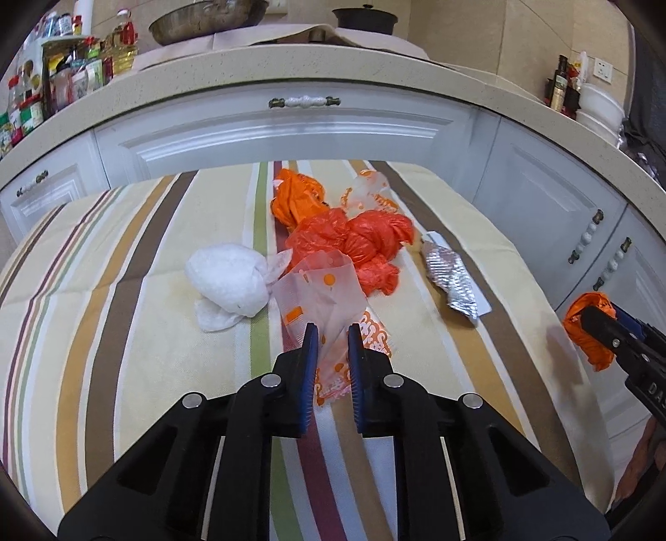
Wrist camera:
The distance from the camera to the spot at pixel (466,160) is 54.4 centimetres.
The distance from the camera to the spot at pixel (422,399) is 6.7 centimetres.
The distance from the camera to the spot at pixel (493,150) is 46.3 centimetres.
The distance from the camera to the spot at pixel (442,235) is 23.7 centimetres.
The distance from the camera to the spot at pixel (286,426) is 6.3 centimetres.
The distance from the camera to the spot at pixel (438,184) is 32.8 centimetres.
